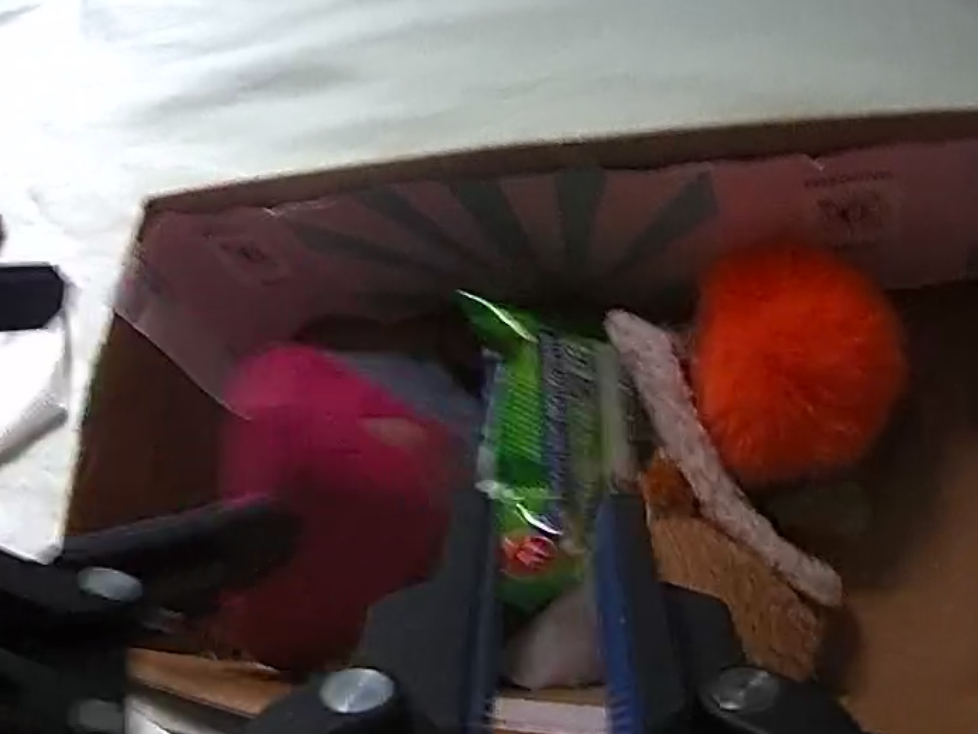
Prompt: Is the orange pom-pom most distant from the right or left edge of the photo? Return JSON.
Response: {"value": "left"}

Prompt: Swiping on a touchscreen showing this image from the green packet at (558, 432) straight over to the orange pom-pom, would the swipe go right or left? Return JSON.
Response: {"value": "right"}

